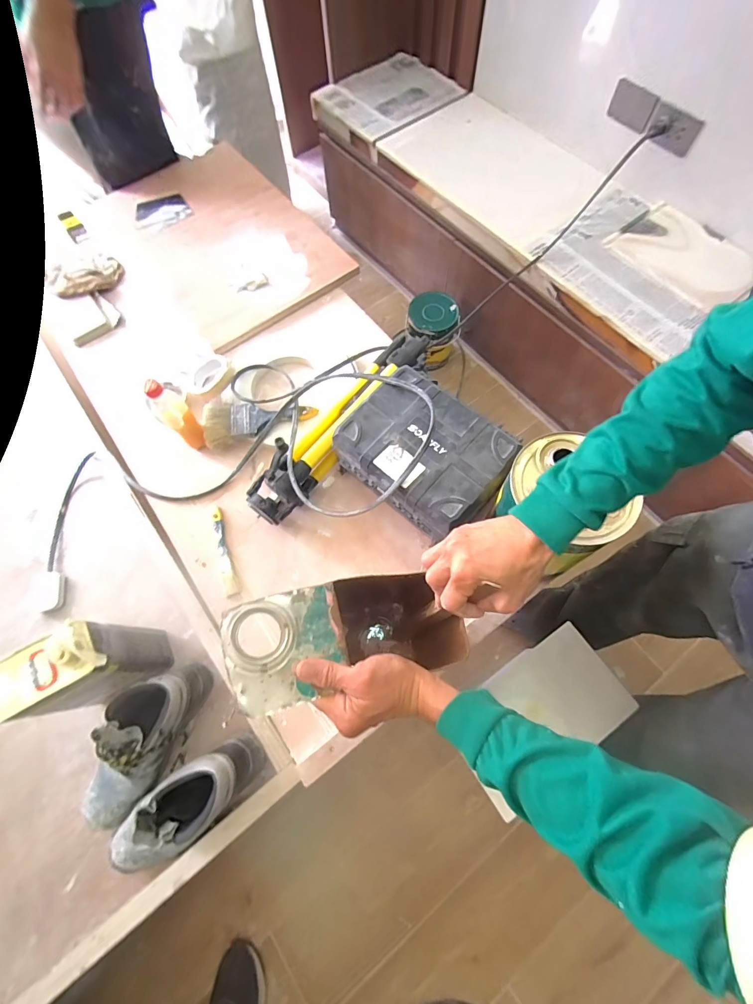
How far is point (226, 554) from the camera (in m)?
0.712
